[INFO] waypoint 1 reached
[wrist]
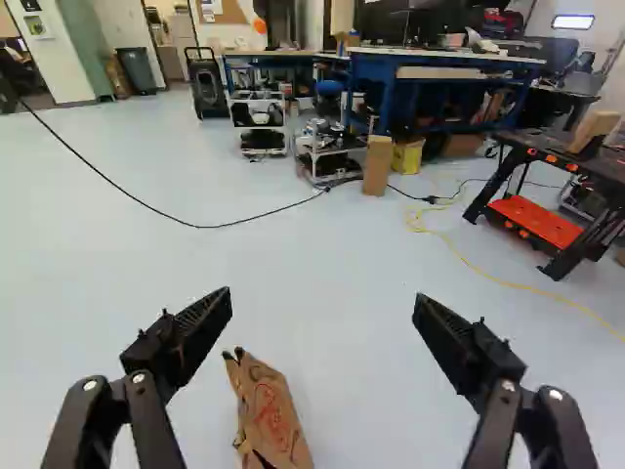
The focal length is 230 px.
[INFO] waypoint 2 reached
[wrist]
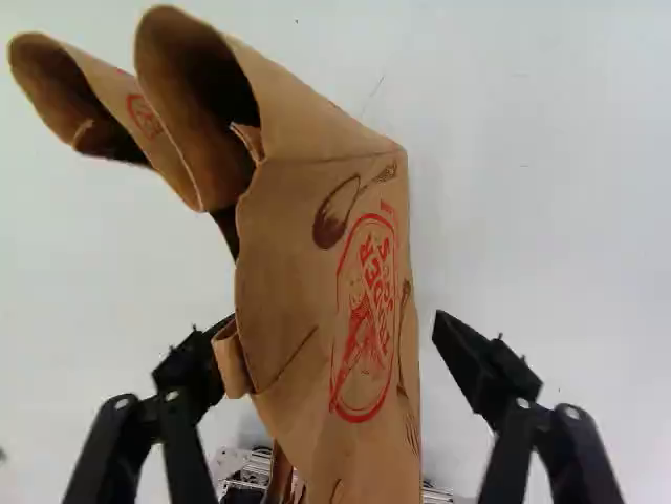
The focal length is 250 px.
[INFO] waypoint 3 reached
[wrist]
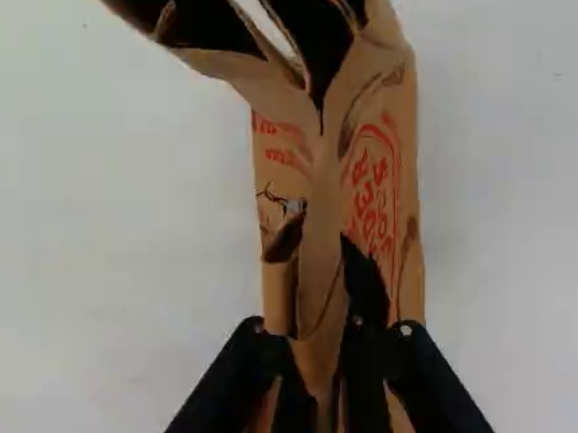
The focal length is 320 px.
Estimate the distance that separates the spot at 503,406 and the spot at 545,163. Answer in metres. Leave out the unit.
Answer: 0.40
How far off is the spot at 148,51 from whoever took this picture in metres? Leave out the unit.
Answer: 0.34
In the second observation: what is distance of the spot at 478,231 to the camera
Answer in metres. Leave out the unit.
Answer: 0.36
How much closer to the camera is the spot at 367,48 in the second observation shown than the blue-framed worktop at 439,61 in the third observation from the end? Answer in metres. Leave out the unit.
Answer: 1.18
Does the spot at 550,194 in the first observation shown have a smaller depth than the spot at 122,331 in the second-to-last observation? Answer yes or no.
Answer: No
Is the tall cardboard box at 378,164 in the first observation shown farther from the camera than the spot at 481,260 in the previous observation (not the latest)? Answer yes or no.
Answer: Yes
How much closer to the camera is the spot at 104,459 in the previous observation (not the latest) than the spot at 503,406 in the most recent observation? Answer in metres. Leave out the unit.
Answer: 0.40
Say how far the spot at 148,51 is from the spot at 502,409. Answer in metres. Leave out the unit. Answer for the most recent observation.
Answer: 0.70
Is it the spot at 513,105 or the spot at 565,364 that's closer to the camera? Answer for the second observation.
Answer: spot at 513,105
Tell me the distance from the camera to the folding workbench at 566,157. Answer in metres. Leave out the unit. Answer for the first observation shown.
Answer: 0.88
